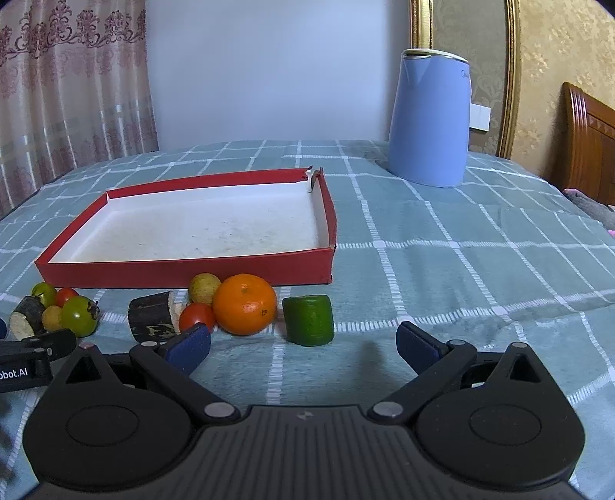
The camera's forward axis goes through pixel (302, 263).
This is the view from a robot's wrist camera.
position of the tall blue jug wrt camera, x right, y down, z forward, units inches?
(7.8, -8.3, 15.3)
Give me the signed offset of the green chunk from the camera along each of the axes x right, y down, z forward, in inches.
(0.1, 1.4, 6.8)
